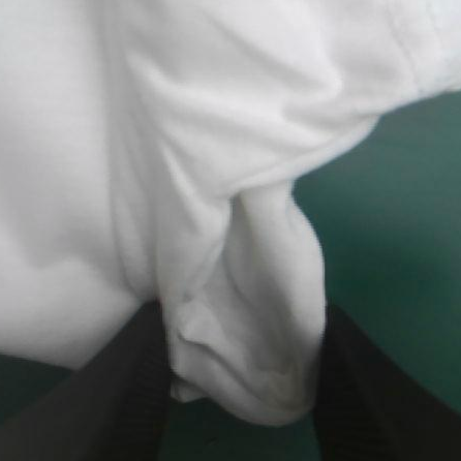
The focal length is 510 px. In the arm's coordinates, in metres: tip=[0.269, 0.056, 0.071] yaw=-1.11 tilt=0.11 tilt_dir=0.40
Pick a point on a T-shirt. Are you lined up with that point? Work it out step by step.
T-shirt: at (61, 137)
Where the gripper would land: (240, 340)
Error right in the image ≈ -0.037 m
Error up in the image ≈ 0.049 m
Image right, in the arm's axes = (cos(yaw), sin(yaw)) = (cos(-1.11), sin(-1.11)) = (0.445, -0.896)
Image up, in the arm's axes = (-sin(yaw), cos(yaw)) = (0.896, 0.445)
Move = error right * image right + error up * image up = -0.037 * (0.445, -0.896) + 0.049 * (0.896, 0.445) = (0.027, 0.055) m
Goal = tip + move = (0.269, 0.056) + (0.027, 0.055) = (0.296, 0.111) m
Length of the move = sqrt(0.027^2 + 0.055^2) = 0.061 m
Lined up (within 0.02 m)? 0.061 >= 0.02, so no
